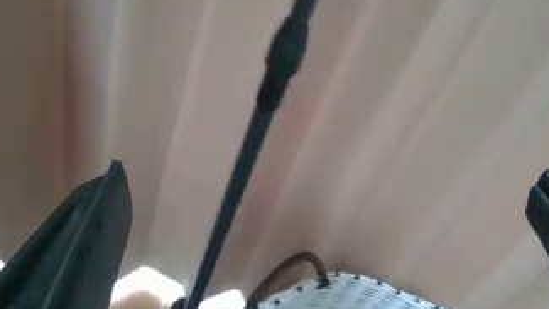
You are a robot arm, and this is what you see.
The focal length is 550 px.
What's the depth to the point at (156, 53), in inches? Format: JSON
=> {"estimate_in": 30.2}
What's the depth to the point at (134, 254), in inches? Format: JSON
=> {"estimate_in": 43.9}
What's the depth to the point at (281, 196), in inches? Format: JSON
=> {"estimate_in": 37.4}
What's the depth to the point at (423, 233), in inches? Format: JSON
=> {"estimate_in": 39.8}
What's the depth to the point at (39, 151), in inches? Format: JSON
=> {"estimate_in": 35.7}
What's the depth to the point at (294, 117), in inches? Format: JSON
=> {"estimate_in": 32.3}
